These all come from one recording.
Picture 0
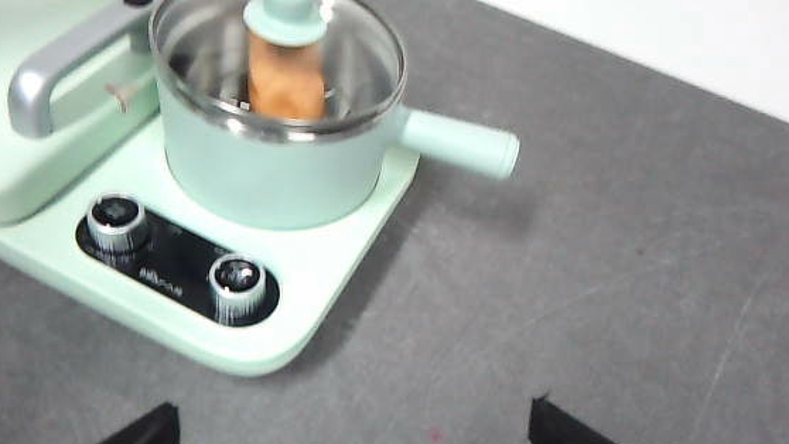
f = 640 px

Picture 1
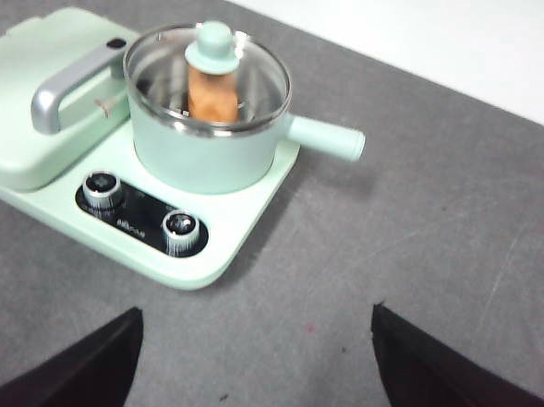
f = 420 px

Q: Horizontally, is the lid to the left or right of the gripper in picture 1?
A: left
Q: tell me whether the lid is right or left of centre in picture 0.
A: left
